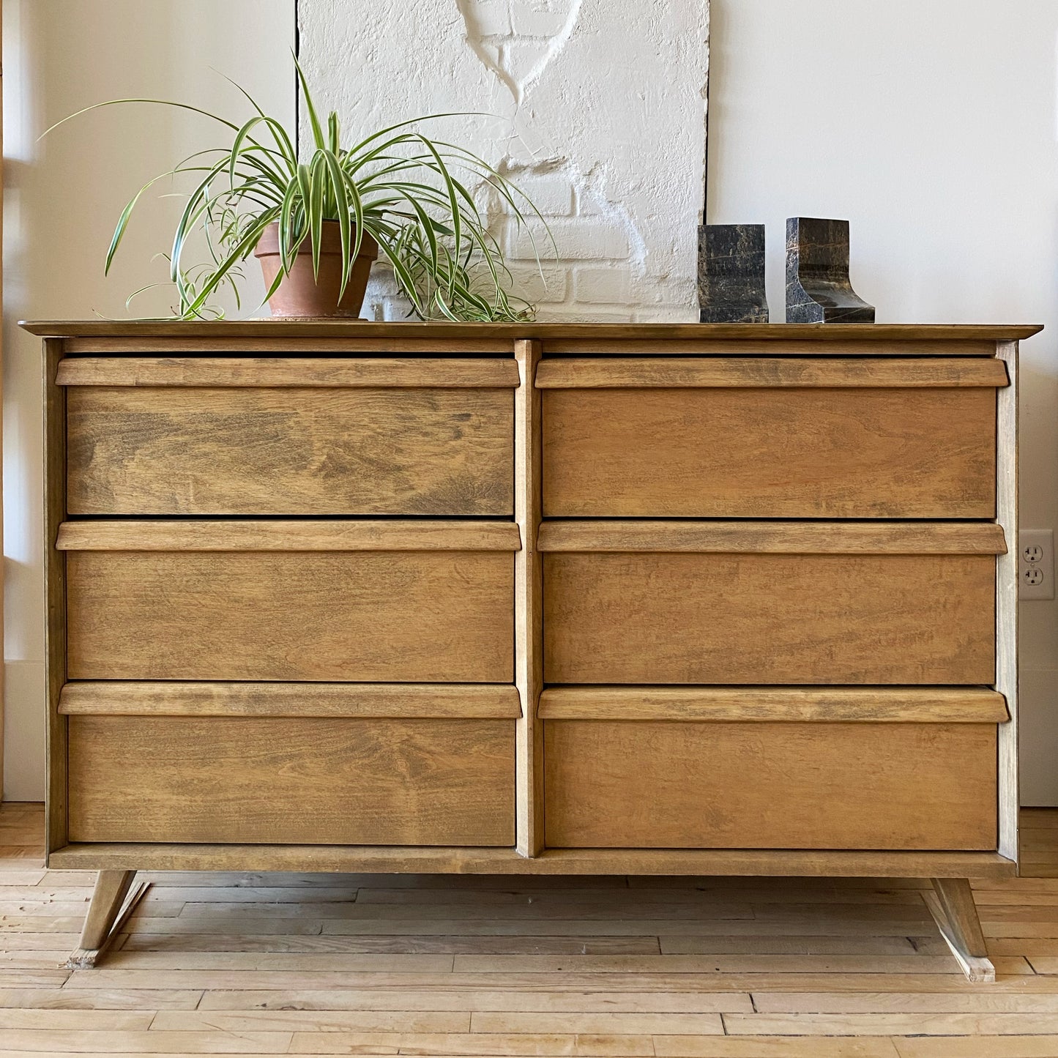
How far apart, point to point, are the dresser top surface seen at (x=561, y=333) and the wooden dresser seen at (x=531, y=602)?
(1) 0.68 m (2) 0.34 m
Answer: (2) 0.34 m
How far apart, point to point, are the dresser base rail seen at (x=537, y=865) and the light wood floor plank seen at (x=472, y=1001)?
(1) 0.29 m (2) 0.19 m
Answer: (2) 0.19 m
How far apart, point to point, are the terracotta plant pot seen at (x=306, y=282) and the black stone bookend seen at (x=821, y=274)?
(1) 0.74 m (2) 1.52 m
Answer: (1) 0.74 m
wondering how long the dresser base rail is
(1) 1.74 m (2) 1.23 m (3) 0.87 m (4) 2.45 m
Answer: (2) 1.23 m
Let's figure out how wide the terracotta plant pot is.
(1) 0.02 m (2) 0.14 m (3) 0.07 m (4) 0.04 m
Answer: (2) 0.14 m
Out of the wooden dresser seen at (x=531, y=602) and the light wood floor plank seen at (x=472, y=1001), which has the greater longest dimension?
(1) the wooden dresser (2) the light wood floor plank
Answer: (1) the wooden dresser
